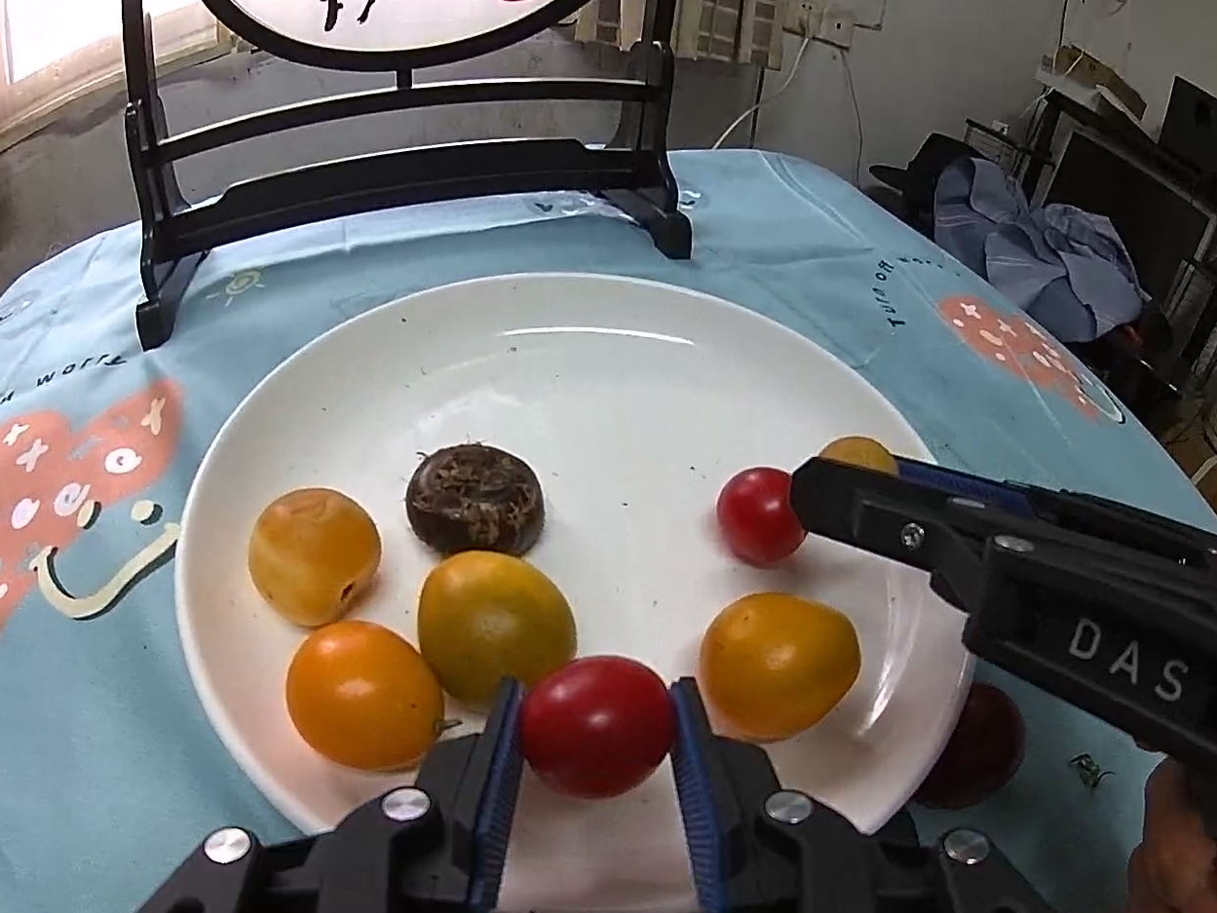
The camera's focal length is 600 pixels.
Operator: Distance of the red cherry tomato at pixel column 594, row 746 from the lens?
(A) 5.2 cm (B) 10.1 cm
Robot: (B) 10.1 cm
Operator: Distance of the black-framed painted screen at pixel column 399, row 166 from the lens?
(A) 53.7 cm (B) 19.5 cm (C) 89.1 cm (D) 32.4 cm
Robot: (D) 32.4 cm
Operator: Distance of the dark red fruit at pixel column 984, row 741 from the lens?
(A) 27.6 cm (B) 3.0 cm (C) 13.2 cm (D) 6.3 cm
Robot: (C) 13.2 cm
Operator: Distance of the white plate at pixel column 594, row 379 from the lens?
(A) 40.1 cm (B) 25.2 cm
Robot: (B) 25.2 cm
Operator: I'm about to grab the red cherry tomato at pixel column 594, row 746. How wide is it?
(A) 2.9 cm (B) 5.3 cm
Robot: (A) 2.9 cm
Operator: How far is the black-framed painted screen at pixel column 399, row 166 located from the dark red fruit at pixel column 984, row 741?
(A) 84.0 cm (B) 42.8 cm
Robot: (B) 42.8 cm
